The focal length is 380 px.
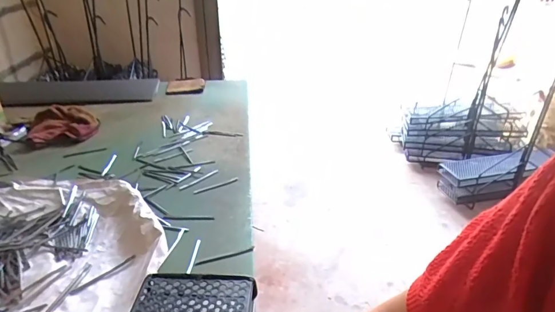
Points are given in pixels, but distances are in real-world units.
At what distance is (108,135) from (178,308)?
76.7cm

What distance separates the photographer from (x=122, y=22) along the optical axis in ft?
5.831

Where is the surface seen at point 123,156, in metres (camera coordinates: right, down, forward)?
(-0.407, 0.002, 1.007)

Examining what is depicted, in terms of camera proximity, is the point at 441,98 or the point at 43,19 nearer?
the point at 43,19

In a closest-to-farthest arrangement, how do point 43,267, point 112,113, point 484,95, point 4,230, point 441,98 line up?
1. point 43,267
2. point 4,230
3. point 112,113
4. point 484,95
5. point 441,98

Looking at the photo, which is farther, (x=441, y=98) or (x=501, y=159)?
(x=441, y=98)

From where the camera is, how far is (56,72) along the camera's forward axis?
1927 millimetres

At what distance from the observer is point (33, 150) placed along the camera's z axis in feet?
3.352

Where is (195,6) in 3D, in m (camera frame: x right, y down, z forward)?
(-0.435, -0.801, 2.027)

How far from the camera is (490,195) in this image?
1865mm

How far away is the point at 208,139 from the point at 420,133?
1.491 metres

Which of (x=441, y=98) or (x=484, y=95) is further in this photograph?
(x=441, y=98)

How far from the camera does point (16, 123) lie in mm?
1088

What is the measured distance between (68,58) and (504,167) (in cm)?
221.9

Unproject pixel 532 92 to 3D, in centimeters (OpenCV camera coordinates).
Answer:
(160.3, -40.0, 238.2)

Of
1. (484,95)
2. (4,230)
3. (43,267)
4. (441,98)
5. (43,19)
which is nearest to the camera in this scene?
(43,267)

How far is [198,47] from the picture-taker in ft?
7.287

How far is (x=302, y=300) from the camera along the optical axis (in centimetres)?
137.2

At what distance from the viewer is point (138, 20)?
177.3 centimetres

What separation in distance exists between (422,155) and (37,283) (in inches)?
80.49

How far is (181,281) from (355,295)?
1.011 meters

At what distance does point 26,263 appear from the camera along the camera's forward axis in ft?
2.068

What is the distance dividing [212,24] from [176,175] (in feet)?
5.377
